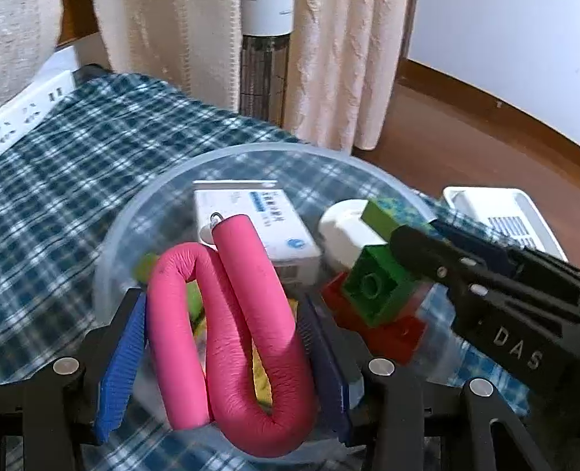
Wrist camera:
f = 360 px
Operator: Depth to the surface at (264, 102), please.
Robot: 0.64 m
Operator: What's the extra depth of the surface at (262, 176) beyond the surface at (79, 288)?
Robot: 0.09 m
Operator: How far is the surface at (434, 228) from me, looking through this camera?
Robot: 0.20 m
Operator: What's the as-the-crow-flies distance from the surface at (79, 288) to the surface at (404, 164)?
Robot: 1.58 m
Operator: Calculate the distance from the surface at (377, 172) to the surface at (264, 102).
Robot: 0.43 m
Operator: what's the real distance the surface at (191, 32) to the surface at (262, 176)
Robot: 0.31 m
